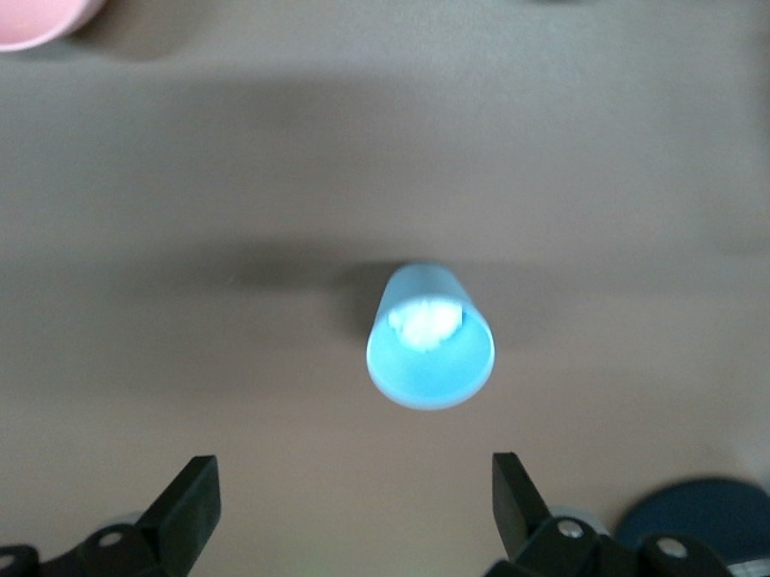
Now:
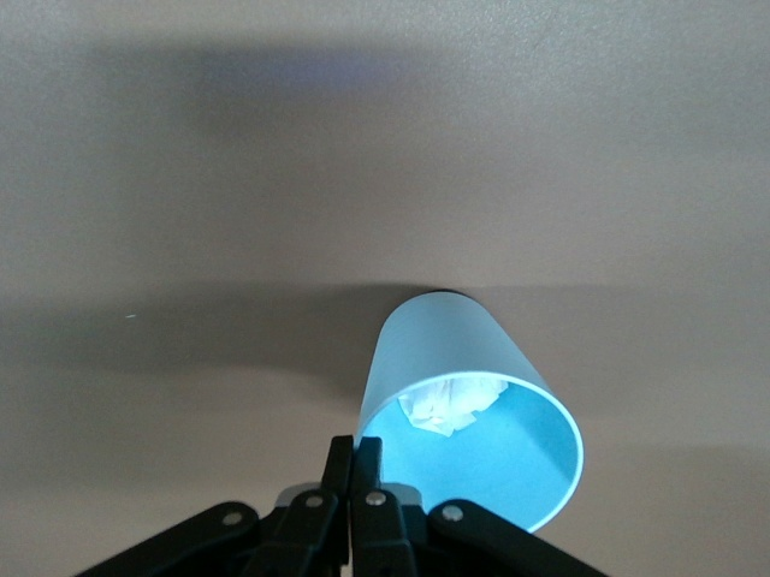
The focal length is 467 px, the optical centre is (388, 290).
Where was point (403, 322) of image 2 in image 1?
[405, 276]
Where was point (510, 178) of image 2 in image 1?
[469, 188]
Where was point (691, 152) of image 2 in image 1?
[577, 171]
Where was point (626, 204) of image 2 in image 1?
[541, 203]
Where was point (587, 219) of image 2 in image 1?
[518, 213]
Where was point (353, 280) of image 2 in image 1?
[373, 253]
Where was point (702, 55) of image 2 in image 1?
[576, 117]
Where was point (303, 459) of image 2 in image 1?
[338, 381]
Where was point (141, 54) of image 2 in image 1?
[252, 119]
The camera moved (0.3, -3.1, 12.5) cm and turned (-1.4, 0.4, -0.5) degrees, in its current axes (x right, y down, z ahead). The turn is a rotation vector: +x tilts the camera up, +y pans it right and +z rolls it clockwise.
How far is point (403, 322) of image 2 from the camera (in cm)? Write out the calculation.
Same point in image 1: (405, 276)
Lens distortion: small
Corrected for the turn = (405, 276) rotated by (1.4, -0.4, 0.5) degrees = (402, 265)
Parallax in y = 265 − 322 = -57 px
Pixels from centre = 265 − 290 = -25 px
Depth = (focal length × move down − pixels from centre × move ahead) ÷ parallax = (467 × (-3.1) − (-25) × 12.5) ÷ (-57) = (-1447.7 − (-312.5)) ÷ (-57) = -1135.2 ÷ (-57) = 19.9 cm
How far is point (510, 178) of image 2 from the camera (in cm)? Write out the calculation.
Same point in image 1: (469, 188)
Lens distortion: small
Corrected for the turn = (469, 188) rotated by (1.4, -0.4, 0.5) degrees = (467, 177)
Parallax in x = 467 − 510 = -43 px
Pixels from centre = 467 − 388 = 79 px
Depth = (focal length × move right − pixels from centre × move ahead) ÷ parallax = (467 × 0.3 − 79 × 12.5) ÷ (-43) = (140.1 − 987.5) ÷ (-43) = -847.4 ÷ (-43) = 19.7 cm
